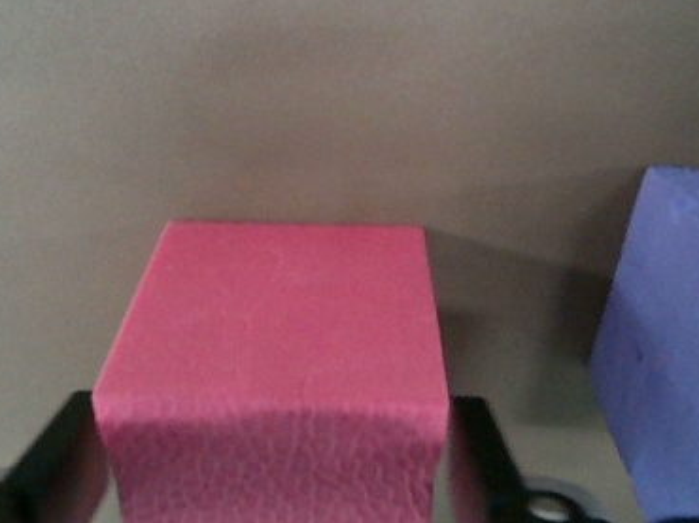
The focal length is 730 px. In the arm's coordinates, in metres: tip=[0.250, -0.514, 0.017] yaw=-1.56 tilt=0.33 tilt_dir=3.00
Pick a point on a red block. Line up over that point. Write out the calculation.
Red block: at (274, 418)
Where the gripper would land: (279, 445)
Gap right in the image ~ 0.004 m
Gap up in the image ~ 0.036 m
Image right, in the arm's axes = (cos(yaw), sin(yaw)) = (cos(-1.56), sin(-1.56)) = (0.011, -1.000)
Image up, in the arm's axes = (-sin(yaw), cos(yaw)) = (1.000, 0.011)
Move = gap right * image right + gap up * image up = 0.004 * (0.011, -1.000) + 0.036 * (1.000, 0.011) = (0.036, -0.004) m
New position = tip + move = (0.250, -0.514) + (0.036, -0.004) = (0.286, -0.518) m
Length of the move = sqrt(0.036**2 + (-0.004)**2) = 0.036 m
Lined up already (within 0.02 m)? 0.036 >= 0.02, so no
